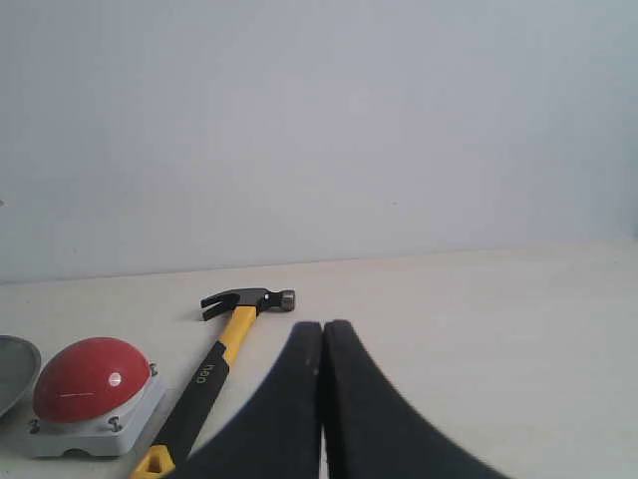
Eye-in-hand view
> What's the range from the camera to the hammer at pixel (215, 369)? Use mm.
460
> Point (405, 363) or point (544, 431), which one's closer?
point (544, 431)
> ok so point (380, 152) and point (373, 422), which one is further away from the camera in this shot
point (380, 152)
